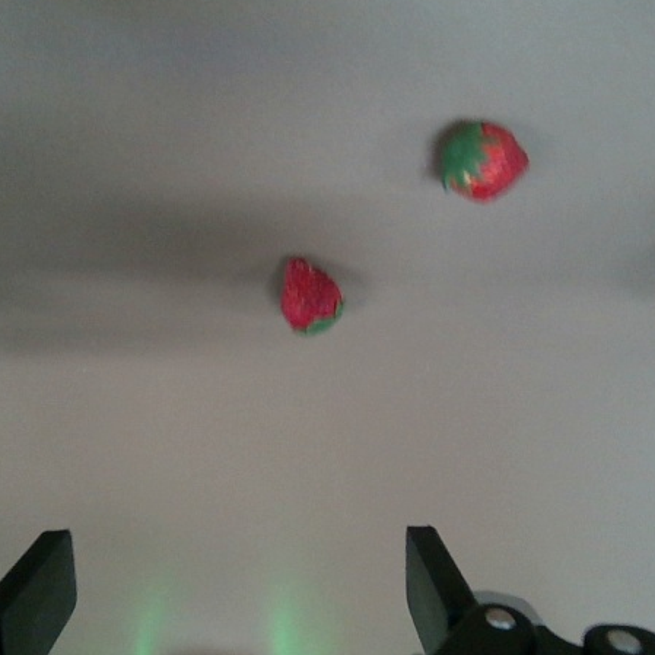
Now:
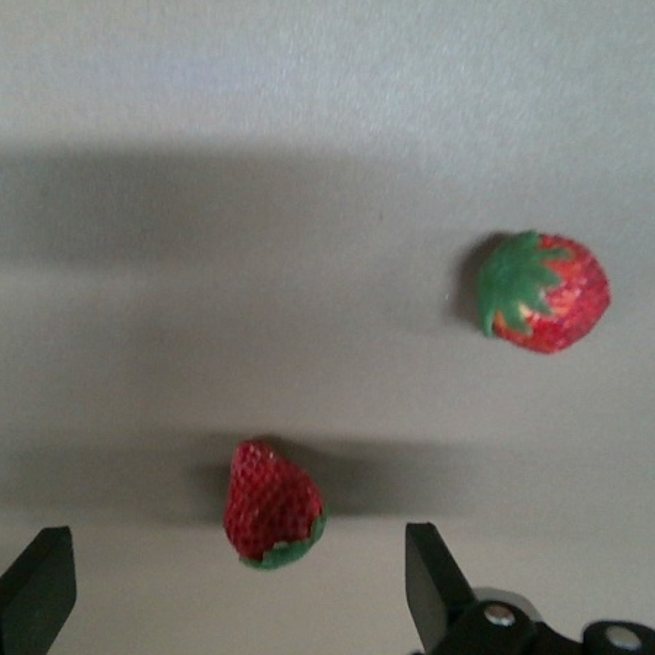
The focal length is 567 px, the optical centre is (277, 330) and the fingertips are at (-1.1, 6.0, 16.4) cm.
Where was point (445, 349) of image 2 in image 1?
[421, 199]
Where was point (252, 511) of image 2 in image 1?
[299, 303]
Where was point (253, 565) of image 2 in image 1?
[300, 334]
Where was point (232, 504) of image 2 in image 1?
[286, 295]
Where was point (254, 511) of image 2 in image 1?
[301, 302]
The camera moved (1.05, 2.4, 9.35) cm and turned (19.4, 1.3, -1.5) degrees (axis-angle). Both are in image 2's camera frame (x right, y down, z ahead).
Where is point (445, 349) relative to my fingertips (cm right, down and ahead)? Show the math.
Match in image 1: (421, 199)
Lens distortion: small
Corrected for the turn = (421, 199) rotated by (-19.4, -1.3, 1.5) degrees = (406, 397)
Disparity in y = 397 − 349 = 48 px
Pixels from centre = 397 − 330 = 67 px
Depth = (focal length × move down − pixels from centre × move ahead) / disparity = (567 × 2.4 − 67 × 9.35) / 48 = (1360.8 − 626.45) / 48 = 734.35 / 48 = 15.3 cm
Right of the camera = (x − centre x) × depth / focal length = (445 − 277) × 15.3 / 567 = 4.5 cm
Down from the camera = (y − centre y) × depth / focal length = (349 − 330) × 15.3 / 567 = 0.5 cm
Offset = (right, down, depth) − fingertips = (4.5, 0.5, 15.3) − (-1.1, 6.0, 16.4) = (5.6, -5.5, -1.1) cm
Is that point where the fingertips would close? no
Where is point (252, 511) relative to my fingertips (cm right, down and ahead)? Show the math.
Match in image 1: (299, 303)
Lens distortion: small
Corrected for the turn = (299, 303) rotated by (-19.4, -1.3, 1.5) degrees = (285, 500)
Disparity in x = 285 − 252 = 33 px
Pixels from centre = 285 − 277 = 8 px
Depth = (focal length × move right − pixels from centre × move ahead) / disparity = (567 × 1.05 − 8 × 9.35) / 33 = (595.35 − 74.8) / 33 = 520.55 / 33 = 15.8 cm
Right of the camera = (x − centre x) × depth / focal length = (252 − 277) × 15.8 / 567 = -0.7 cm
Down from the camera = (y − centre y) × depth / focal length = (511 − 330) × 15.8 / 567 = 5.0 cm
Offset = (right, down, depth) − fingertips = (-0.7, 5.0, 15.8) − (-1.1, 6.0, 16.4) = (0.4, -1.0, -0.6) cm
Is that point where the fingertips would close? yes
